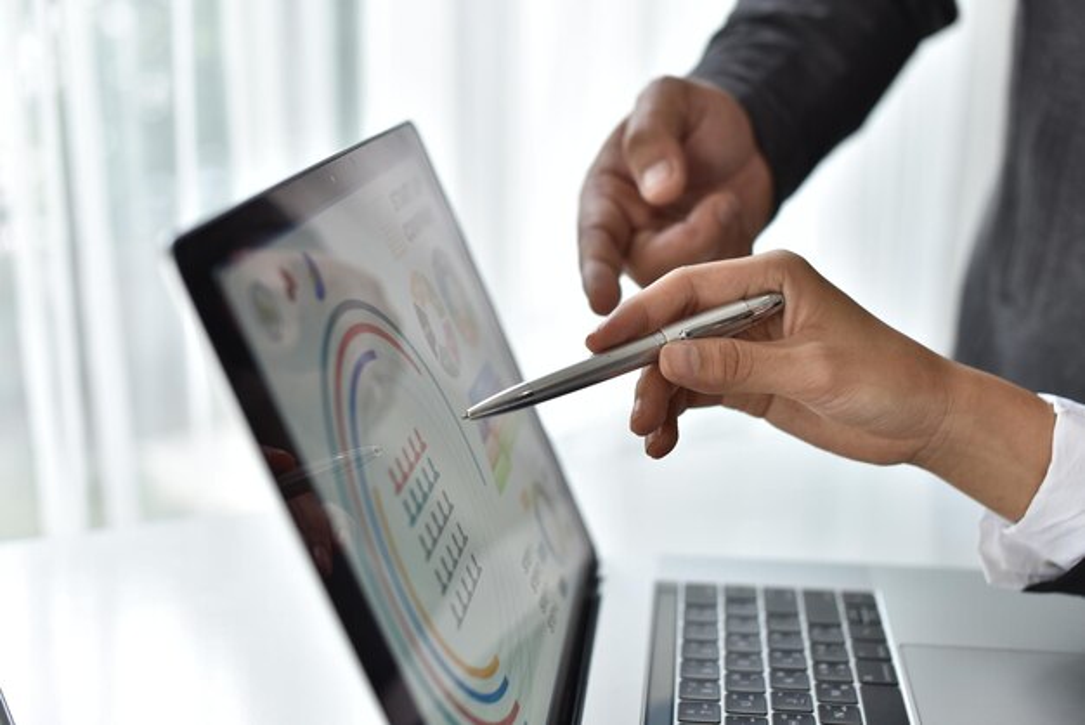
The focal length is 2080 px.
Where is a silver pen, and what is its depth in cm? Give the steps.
Pixel: (630, 356)
Edges: (467, 418), (782, 297)
Apparent size = sqrt((782 - 467)**2 + (418 - 297)**2) = 337 px
Actual size ~ 13.3 cm
Distance from the camera = focal length * actual size / apparent size = 2080 * 13.3 / 337 = 82.1 cm
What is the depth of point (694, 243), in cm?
111.4
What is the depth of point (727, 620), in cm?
96.9
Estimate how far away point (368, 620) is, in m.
0.696
